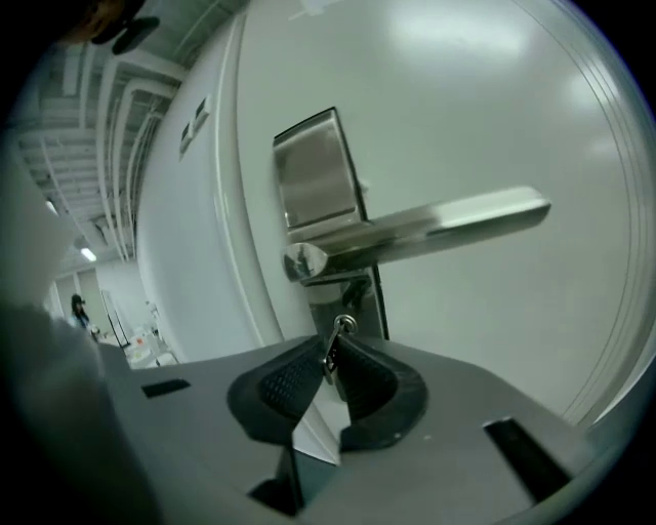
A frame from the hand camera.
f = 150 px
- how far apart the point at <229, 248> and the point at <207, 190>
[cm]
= 16.2
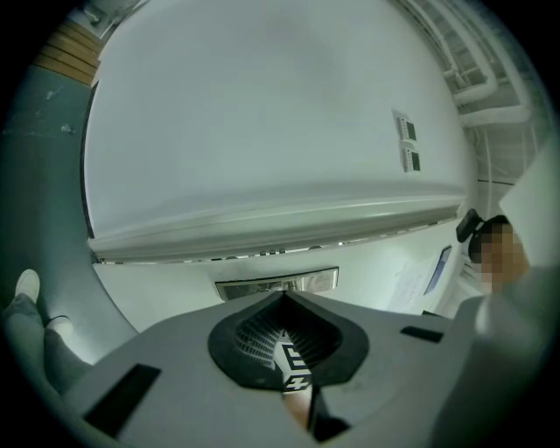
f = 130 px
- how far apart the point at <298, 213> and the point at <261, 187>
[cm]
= 11.0
